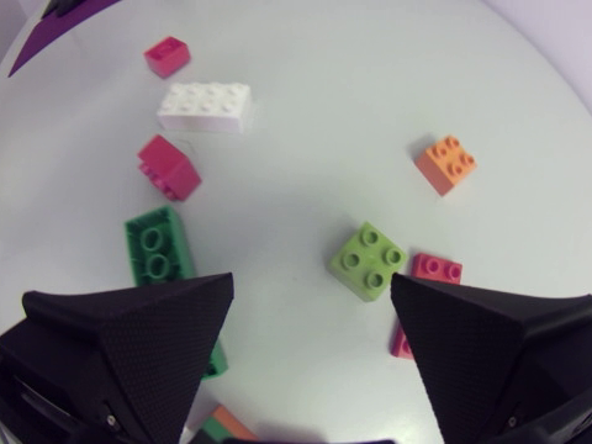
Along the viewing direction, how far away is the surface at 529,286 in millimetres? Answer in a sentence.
The camera is 154 millimetres from the surface at 529,286.
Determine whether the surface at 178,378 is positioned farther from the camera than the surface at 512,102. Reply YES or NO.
NO
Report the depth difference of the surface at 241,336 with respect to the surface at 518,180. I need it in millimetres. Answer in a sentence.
Depth difference is -38 millimetres.
